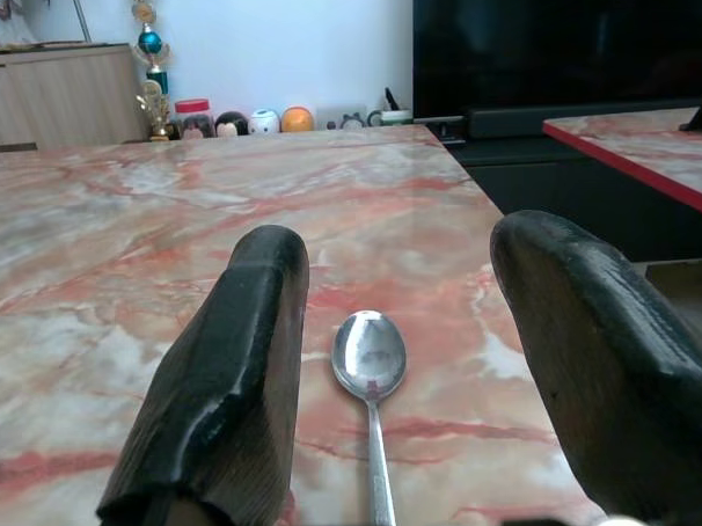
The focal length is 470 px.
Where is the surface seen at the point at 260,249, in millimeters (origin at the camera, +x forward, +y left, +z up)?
(83, 16, 2)

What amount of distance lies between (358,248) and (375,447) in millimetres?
224

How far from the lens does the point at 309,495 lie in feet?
0.660

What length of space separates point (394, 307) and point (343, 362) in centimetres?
8.2

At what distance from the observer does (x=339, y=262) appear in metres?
0.393

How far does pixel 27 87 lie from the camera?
962mm

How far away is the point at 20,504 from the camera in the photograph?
20.6cm

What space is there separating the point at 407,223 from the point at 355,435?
0.269 metres

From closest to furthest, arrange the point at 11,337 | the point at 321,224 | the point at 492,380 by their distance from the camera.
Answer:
the point at 492,380 → the point at 11,337 → the point at 321,224

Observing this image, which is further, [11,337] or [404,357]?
[11,337]

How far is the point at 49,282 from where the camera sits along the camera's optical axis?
1.292 feet

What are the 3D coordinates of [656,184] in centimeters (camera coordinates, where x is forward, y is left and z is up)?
(55.1, -36.9, 9.5)

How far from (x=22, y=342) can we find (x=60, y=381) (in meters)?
0.066

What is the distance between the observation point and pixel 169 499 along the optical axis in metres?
0.055

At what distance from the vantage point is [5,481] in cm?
21.7

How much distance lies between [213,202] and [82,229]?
141 mm

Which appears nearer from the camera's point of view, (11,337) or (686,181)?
(11,337)

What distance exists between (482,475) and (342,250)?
243 mm

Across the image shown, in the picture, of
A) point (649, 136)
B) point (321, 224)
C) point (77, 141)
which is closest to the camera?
point (321, 224)

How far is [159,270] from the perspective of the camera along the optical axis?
40.0 centimetres

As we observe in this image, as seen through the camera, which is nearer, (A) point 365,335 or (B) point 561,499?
(B) point 561,499

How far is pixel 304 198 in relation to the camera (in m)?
0.546

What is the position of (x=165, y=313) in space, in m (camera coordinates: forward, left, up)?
(0.337, 0.134, -0.036)
